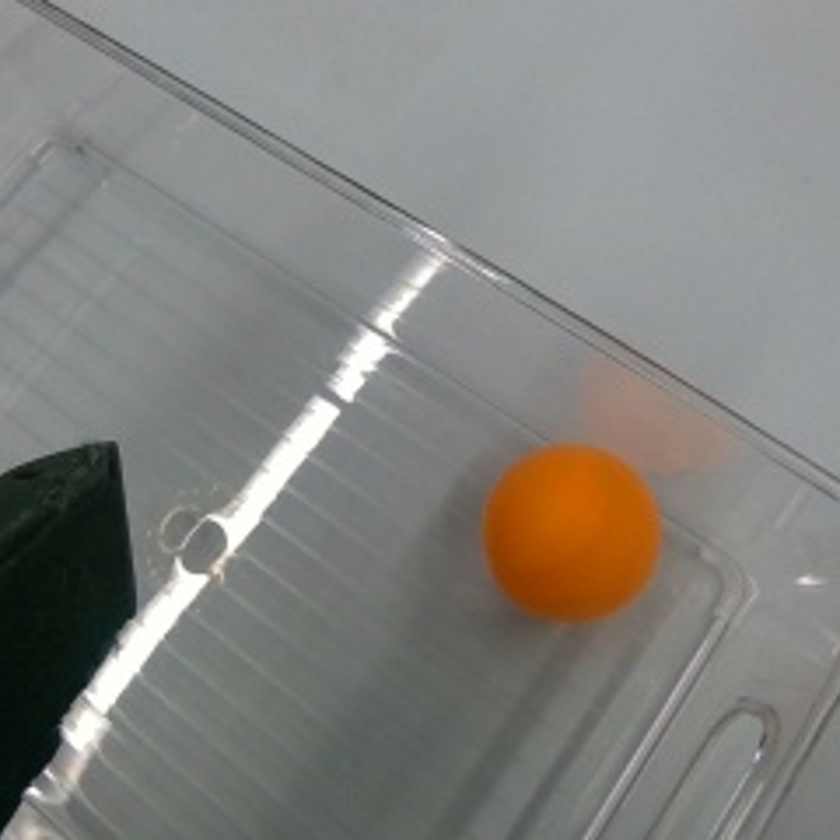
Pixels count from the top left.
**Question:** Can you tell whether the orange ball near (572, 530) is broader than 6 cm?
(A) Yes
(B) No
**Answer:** (B)

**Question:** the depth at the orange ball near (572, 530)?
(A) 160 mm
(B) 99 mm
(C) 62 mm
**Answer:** (A)

